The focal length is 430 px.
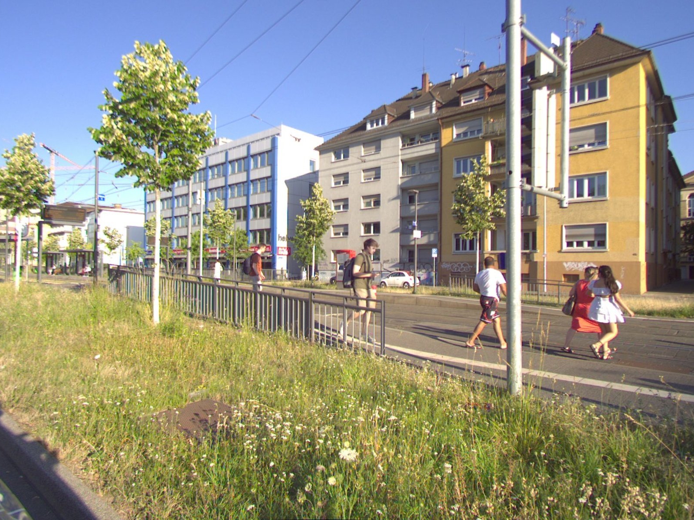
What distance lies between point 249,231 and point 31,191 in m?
43.7

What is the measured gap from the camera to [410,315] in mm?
13379

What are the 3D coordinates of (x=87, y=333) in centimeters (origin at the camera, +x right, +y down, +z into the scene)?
(-472, 131, 762)

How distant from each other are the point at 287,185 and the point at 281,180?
1.09m

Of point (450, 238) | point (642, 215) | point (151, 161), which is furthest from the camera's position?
point (450, 238)

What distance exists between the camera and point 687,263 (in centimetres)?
6651

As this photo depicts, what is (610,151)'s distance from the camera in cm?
2942

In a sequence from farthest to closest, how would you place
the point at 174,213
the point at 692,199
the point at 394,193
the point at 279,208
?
1. the point at 692,199
2. the point at 174,213
3. the point at 279,208
4. the point at 394,193

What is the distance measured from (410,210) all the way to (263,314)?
35487 millimetres

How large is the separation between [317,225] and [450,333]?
17.3 metres

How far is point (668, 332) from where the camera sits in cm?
1044

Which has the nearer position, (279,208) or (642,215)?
(642,215)

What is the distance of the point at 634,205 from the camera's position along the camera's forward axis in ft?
93.9

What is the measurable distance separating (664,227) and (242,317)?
42399 mm

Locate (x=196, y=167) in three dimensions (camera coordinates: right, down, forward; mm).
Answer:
(-2888, -1722, 8159)

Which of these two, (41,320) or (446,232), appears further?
(446,232)

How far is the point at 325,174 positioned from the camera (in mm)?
49009

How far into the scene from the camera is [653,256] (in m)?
33.6

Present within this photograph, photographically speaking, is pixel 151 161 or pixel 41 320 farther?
pixel 41 320

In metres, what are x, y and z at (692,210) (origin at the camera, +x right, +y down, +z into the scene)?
(62.99, -8.82, 82.59)

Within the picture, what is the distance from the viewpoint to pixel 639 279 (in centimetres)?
2837

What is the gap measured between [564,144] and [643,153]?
1153 inches

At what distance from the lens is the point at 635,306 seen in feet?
22.2
